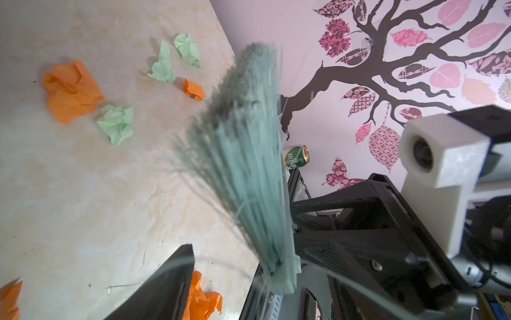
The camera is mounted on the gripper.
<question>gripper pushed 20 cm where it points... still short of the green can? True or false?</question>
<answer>True.</answer>
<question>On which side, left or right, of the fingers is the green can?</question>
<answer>Right.</answer>
